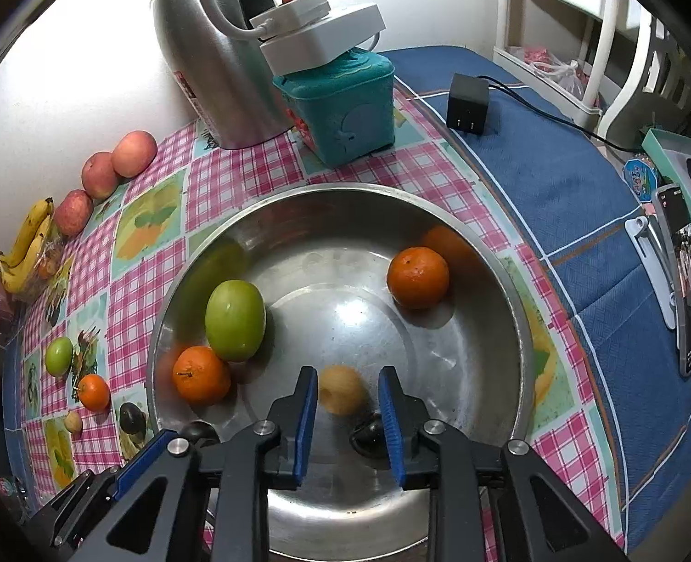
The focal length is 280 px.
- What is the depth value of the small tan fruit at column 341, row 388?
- It's about 15.7 cm away.
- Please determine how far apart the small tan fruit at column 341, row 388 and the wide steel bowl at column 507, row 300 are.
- They're about 10.6 cm apart.
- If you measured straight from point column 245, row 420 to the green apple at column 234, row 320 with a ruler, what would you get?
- Straight line: 6.8 cm.
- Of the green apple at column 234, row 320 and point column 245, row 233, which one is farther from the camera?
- point column 245, row 233
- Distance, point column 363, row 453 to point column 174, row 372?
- The distance is about 12.6 cm.
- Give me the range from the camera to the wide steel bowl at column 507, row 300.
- About 13.1 cm.
